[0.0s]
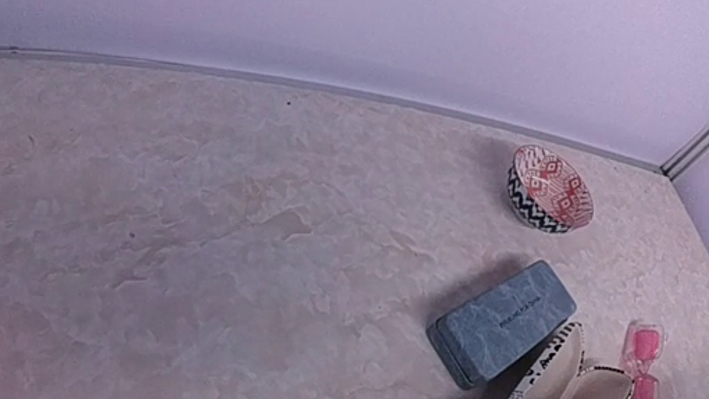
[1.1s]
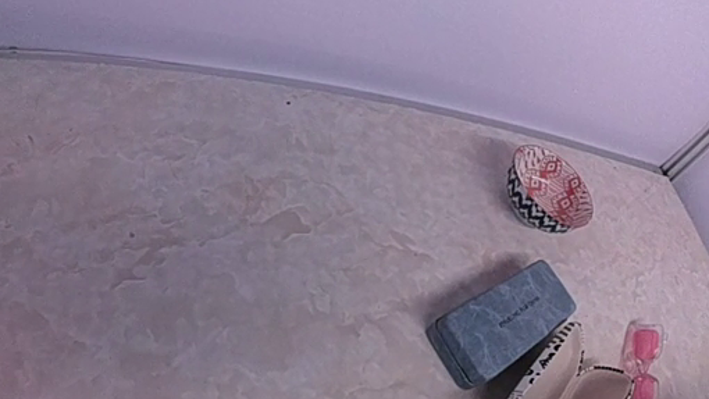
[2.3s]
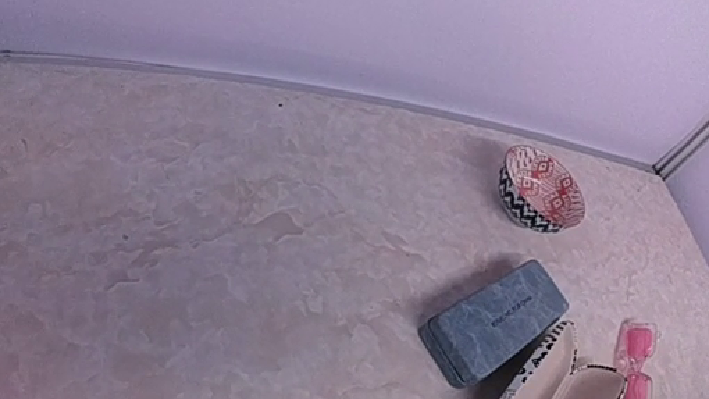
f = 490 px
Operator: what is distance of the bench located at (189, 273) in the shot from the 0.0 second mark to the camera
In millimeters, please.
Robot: 367 millimeters.
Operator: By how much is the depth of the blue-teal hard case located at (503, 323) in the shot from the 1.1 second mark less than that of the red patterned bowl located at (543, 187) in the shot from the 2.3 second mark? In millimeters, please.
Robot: 169 millimeters.
